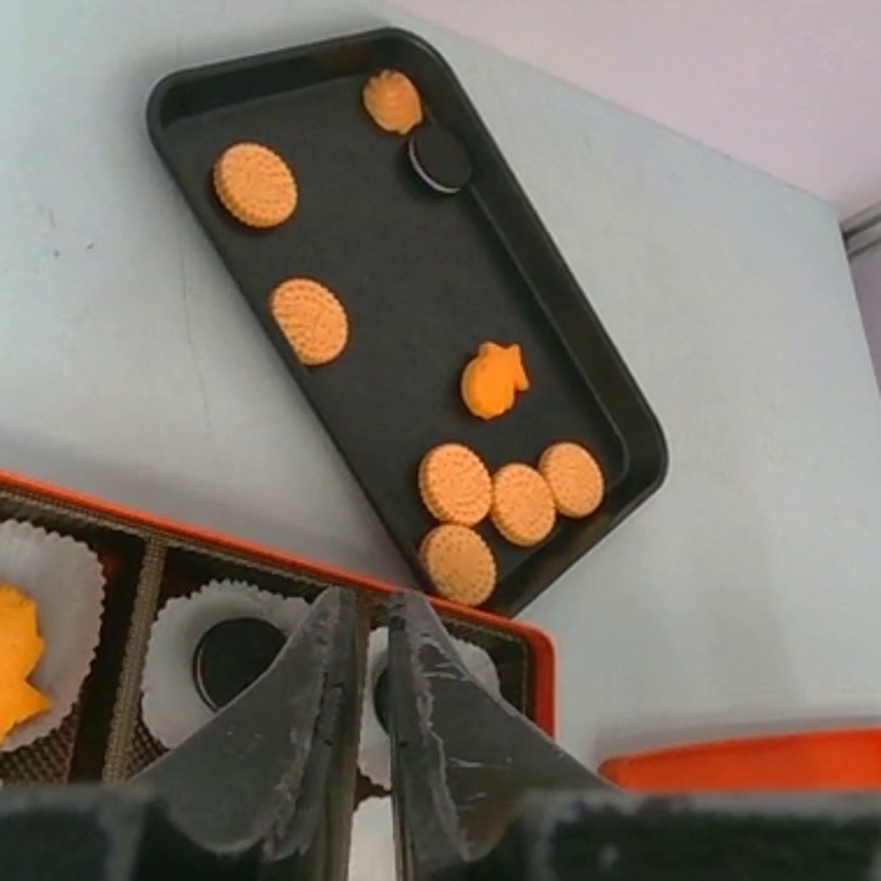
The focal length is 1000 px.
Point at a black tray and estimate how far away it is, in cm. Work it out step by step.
Position in the image: (440, 268)
Opposite edges: (269, 53), (573, 559)
Apparent span = √((573 - 269)² + (559 - 53)²) = 590 px
Real span ≈ 34.2 cm
Depth = focal length × real span / apparent span = 1000 × 34.2 / 590 = 58.0 cm
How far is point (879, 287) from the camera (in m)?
0.964
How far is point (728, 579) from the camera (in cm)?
69.5
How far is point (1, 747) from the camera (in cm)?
38.3
